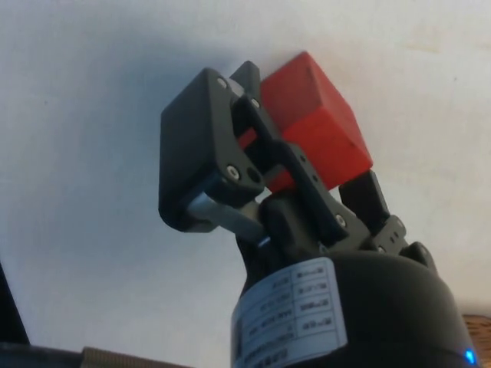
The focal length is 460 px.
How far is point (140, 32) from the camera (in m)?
0.233
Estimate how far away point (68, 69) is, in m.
0.246
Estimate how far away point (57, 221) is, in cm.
32.0
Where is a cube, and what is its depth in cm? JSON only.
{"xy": [318, 126], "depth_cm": 20.6}
